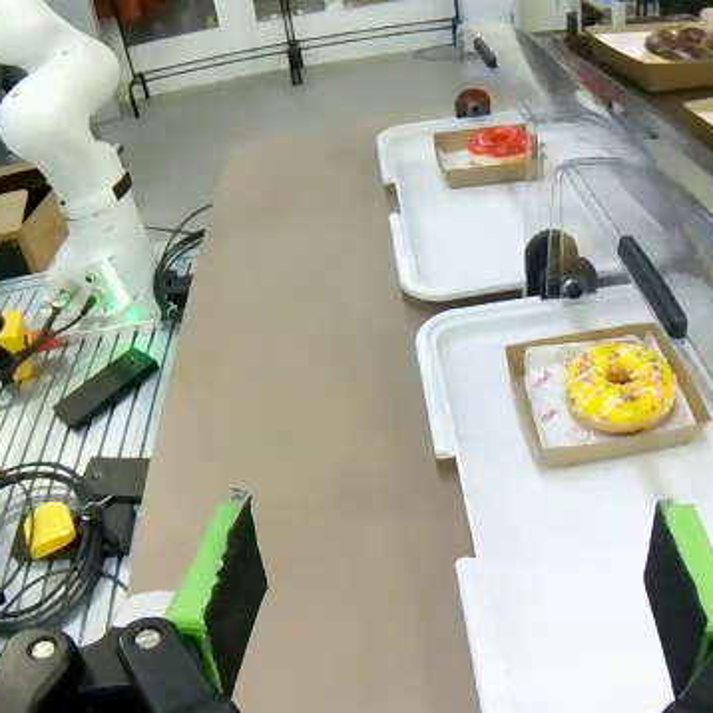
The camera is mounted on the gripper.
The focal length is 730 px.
> Quick one: is the cardboard box at (x=652, y=441) closer to the lens than the white plastic display tray at (x=457, y=237), or farther? Return JSON.
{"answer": "closer"}
> Toward the cardboard box at (x=652, y=441), does the white plastic display tray at (x=457, y=237) need to move up or down in the image? Return JSON.
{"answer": "down"}
> relative to the white plastic display tray at (x=457, y=237), is the cardboard box at (x=652, y=441) left or right in the picture? Return JSON.
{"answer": "right"}
> Up or down in the image: which way must the yellow donut move to reach the white plastic display tray at (x=457, y=237)? Return JSON.
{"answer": "up"}
